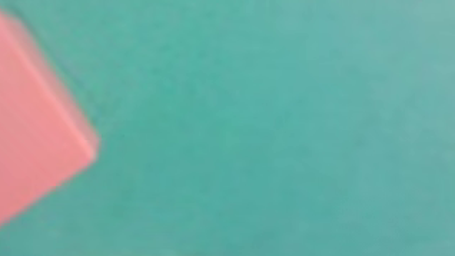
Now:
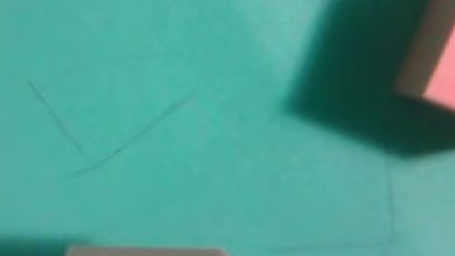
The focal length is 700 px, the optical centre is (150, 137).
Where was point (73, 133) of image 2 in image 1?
out of view
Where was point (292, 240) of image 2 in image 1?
out of view
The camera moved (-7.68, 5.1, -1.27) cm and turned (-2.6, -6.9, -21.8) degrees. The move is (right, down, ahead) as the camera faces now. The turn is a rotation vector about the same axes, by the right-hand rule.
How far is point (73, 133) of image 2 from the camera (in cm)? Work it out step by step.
Same point in image 1: out of view, so can't triangulate
Estimated depth ≈ 17.3 cm
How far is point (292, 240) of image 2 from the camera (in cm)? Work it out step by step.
Same point in image 1: out of view, so can't triangulate
Estimated depth ≈ 17.0 cm
